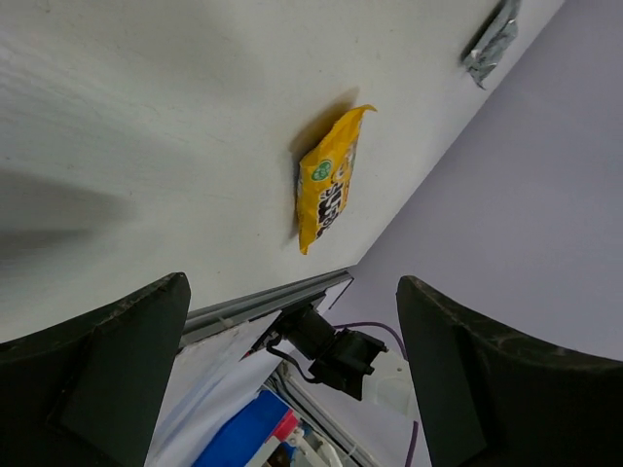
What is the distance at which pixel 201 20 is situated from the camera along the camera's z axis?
0.117 m

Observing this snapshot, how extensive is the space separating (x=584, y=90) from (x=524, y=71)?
11.0 centimetres

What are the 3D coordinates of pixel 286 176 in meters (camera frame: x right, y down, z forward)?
(-0.011, -0.038, 0.242)

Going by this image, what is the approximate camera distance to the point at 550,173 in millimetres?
718

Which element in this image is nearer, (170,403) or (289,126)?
(289,126)

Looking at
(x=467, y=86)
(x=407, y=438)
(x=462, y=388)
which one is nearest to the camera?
(x=462, y=388)

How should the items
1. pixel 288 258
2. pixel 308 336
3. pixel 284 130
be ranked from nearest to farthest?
pixel 284 130
pixel 288 258
pixel 308 336

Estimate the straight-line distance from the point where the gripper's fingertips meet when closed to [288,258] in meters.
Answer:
0.221

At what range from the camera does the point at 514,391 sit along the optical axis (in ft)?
0.206

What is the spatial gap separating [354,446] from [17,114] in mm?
895

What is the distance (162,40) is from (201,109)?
0.110 feet

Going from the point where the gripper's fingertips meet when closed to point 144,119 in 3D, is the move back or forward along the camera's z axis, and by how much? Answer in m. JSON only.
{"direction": "back", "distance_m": 0.025}

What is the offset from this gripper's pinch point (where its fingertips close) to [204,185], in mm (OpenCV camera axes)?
(-41, -41, 28)

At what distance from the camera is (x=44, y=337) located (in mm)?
84

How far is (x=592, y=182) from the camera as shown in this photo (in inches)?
27.42

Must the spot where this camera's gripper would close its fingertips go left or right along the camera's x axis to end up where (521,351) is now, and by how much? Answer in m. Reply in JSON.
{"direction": "right", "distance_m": 0.046}

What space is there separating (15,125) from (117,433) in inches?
3.19

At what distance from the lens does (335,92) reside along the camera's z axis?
8.59 inches

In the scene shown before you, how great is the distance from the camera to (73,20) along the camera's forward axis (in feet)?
0.292

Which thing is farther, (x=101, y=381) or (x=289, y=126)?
(x=289, y=126)

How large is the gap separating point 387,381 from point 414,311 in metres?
0.421

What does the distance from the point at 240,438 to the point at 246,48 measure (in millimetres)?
823

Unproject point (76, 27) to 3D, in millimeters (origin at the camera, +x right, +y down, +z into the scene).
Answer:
(-55, -50, 90)

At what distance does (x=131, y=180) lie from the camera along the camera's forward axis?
0.139 meters

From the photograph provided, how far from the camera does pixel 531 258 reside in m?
0.734

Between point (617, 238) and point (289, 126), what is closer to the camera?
point (289, 126)

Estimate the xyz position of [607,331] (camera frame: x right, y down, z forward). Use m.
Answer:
(0.560, 0.173, 0.696)
